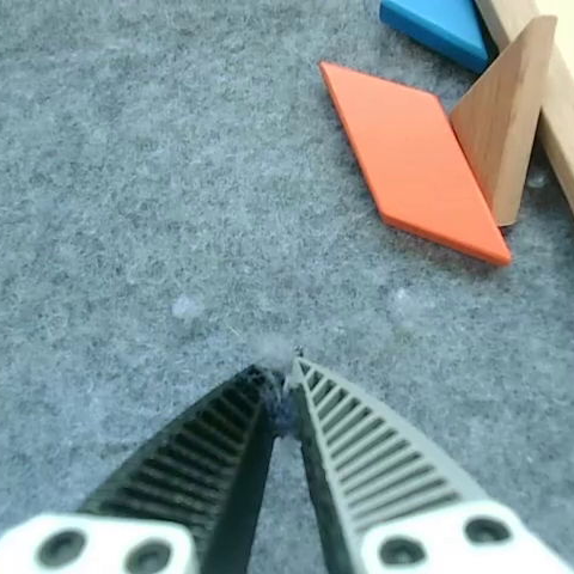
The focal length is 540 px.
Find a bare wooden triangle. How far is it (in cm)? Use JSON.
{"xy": [507, 120], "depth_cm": 13.5}
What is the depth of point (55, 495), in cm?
15.6
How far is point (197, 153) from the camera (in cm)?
16.7
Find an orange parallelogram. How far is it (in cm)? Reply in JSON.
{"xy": [415, 163], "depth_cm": 14.3}
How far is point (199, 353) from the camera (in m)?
0.155
